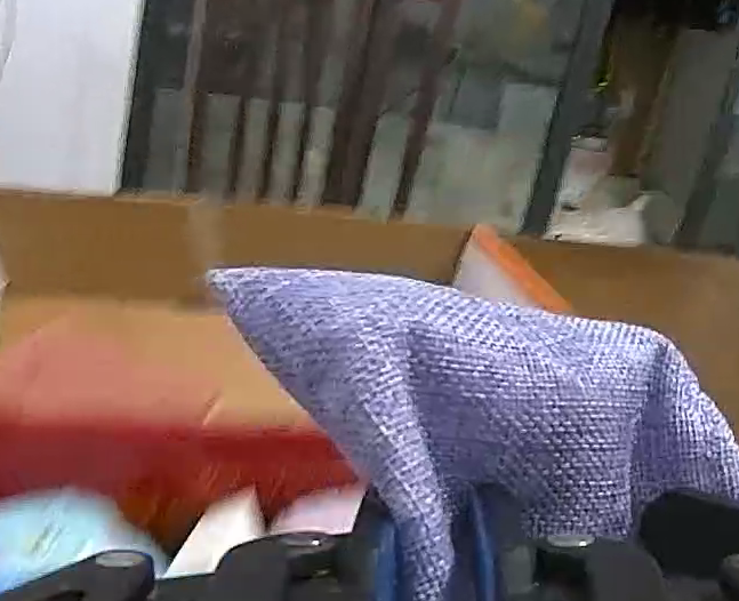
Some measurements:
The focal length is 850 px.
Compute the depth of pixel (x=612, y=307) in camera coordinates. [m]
0.670 m.
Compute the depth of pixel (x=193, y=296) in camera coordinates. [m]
0.528 m.
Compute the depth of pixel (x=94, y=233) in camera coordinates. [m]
0.493 m.
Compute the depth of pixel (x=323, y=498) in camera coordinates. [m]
0.332 m.
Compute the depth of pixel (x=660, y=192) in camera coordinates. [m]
2.862 m.
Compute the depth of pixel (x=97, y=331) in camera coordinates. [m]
0.479 m.
